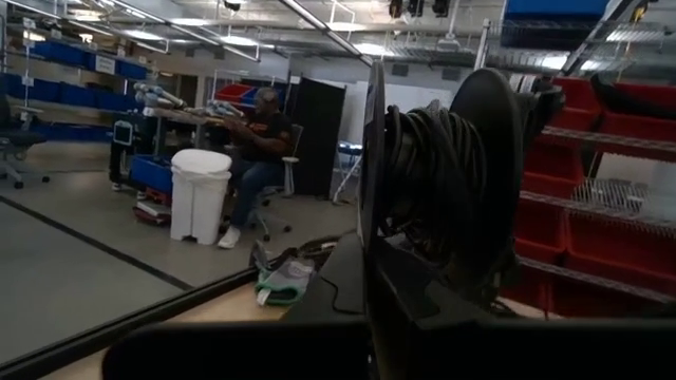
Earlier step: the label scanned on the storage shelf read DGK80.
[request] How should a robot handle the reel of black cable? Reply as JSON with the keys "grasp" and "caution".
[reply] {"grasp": "hold the reel firmly by the rim of one side disc", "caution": "keep the cable from unwinding or snagging"}
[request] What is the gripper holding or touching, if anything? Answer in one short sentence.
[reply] The gripper doesn't clearly hold anything, though a black reel of cable is right in front of it.
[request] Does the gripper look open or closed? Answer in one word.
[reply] Unclear
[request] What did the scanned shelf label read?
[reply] It read DGK80.
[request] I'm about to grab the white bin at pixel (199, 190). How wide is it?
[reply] Just about 40 cm.
